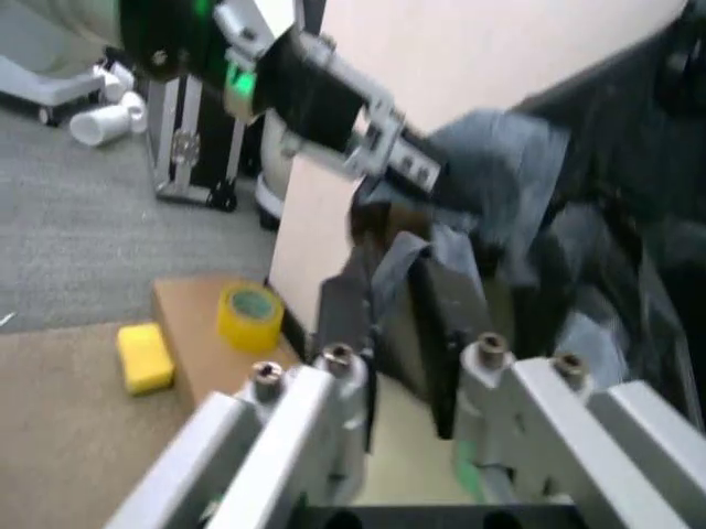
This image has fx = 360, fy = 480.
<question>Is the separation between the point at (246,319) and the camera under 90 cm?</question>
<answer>yes</answer>
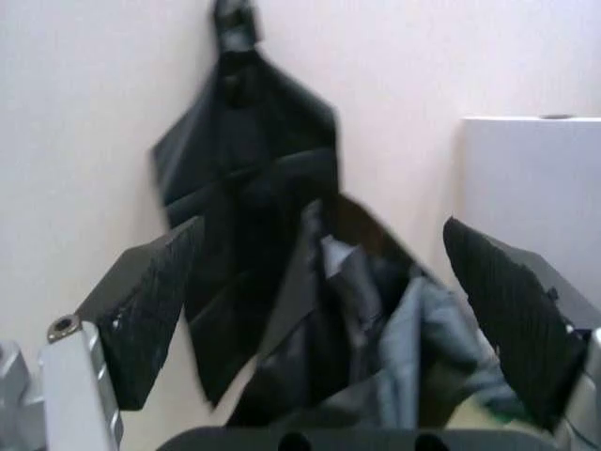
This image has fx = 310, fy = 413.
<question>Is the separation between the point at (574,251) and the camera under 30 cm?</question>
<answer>no</answer>
